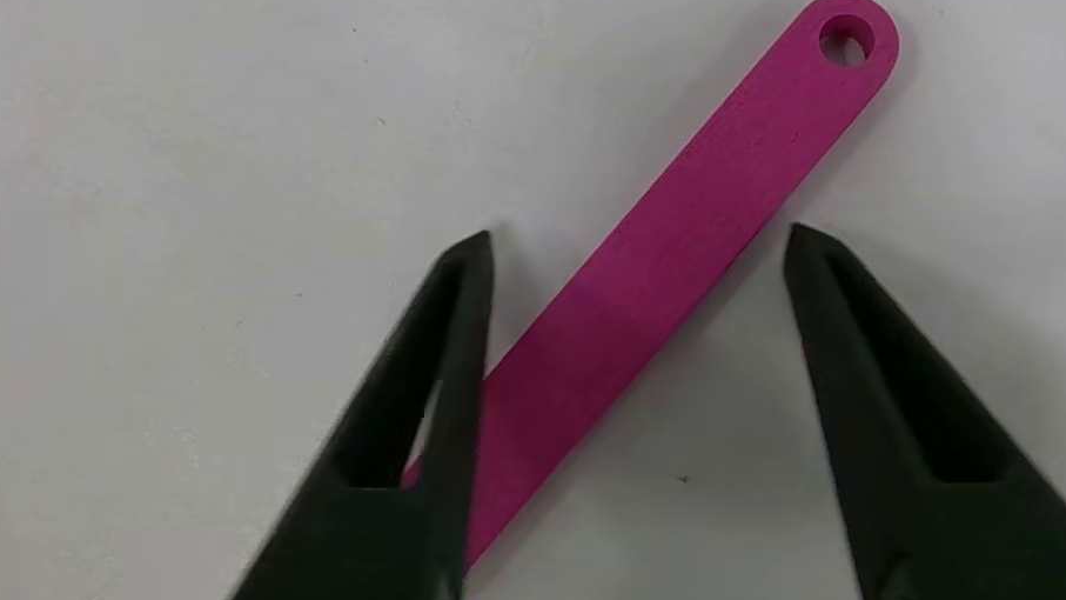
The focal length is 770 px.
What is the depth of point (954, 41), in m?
0.132
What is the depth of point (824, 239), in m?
0.120
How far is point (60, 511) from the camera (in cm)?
13.2
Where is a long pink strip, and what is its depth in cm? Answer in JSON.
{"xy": [671, 248], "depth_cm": 12.3}
